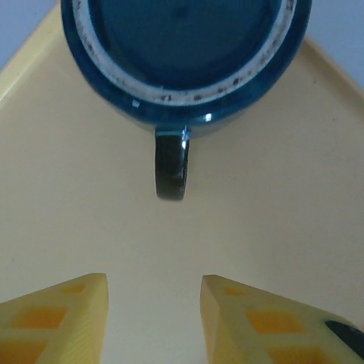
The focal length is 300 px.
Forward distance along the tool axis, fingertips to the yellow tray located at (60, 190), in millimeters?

102mm

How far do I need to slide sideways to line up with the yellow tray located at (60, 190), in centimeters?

left by 6.1cm

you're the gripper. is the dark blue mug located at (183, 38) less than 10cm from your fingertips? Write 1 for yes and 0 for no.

1

